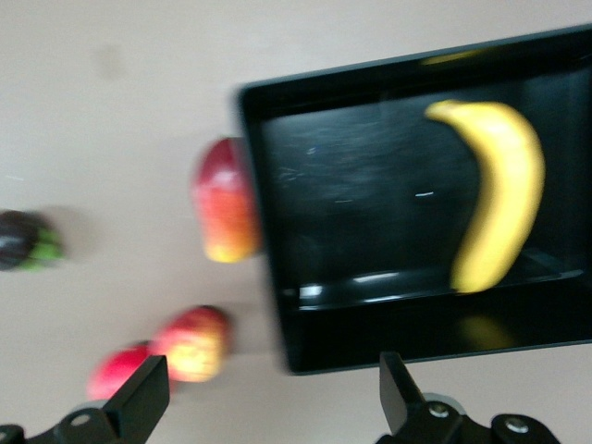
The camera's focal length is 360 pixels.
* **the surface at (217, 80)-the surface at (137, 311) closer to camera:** the surface at (217, 80)
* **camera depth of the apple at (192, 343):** 35.1 cm
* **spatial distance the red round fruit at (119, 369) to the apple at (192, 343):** 8.8 cm
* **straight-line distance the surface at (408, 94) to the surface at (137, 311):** 37.3 cm
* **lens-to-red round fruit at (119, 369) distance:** 36.6 cm
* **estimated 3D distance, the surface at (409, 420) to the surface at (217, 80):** 33.3 cm
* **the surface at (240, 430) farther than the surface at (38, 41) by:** 10.1 cm
